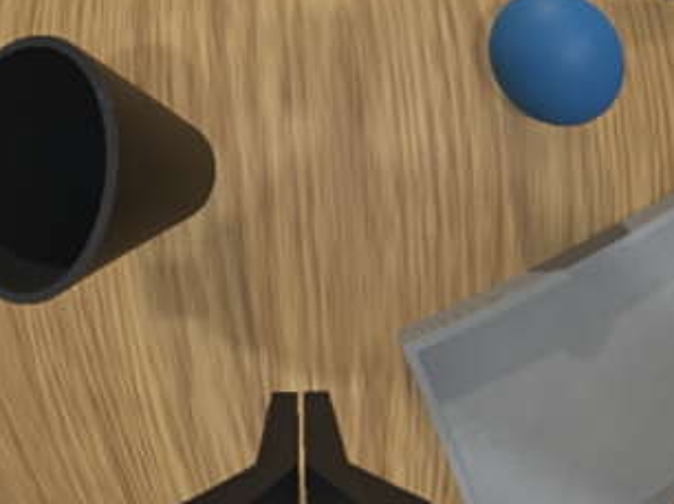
* **measured depth of the cup at <53, 170>:** 121 mm
* **measured depth of the spot at <622, 467>:** 186 mm
* **measured depth of the tray at <602, 373>:** 176 mm
* **measured depth of the ball at <556, 58>:** 109 mm
